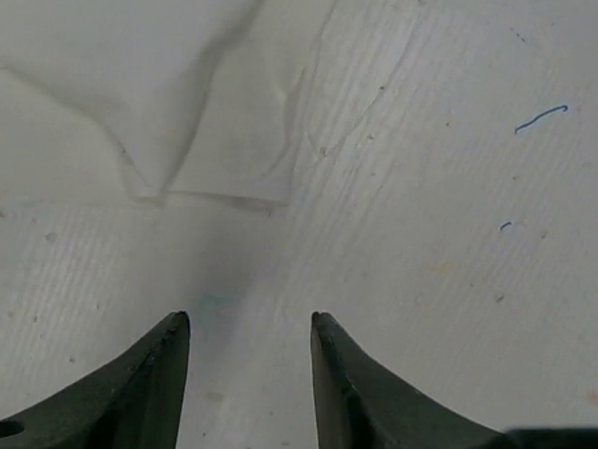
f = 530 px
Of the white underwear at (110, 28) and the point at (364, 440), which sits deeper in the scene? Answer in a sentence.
Of the two, the white underwear at (110, 28) and the point at (364, 440), the farther is the white underwear at (110, 28).
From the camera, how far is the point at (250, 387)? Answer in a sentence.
From the viewpoint of this photo, the point at (250, 387) is 20.4 cm away.
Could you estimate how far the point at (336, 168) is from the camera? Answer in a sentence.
From the lens, the point at (336, 168) is about 19.5 cm away.
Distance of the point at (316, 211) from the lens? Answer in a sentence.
From where the picture was taken, the point at (316, 211) is about 19.6 cm away.
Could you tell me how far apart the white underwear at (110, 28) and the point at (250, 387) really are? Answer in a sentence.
The distance separating the white underwear at (110, 28) and the point at (250, 387) is roughly 14.0 cm.
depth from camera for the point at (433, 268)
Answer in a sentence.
Relative to the camera, the point at (433, 268) sits at a depth of 20.9 cm.
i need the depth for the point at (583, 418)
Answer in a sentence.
The range from the camera to the point at (583, 418) is 23.7 cm.
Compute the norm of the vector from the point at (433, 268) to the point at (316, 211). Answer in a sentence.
The distance separating the point at (433, 268) and the point at (316, 211) is roughly 5.3 cm.
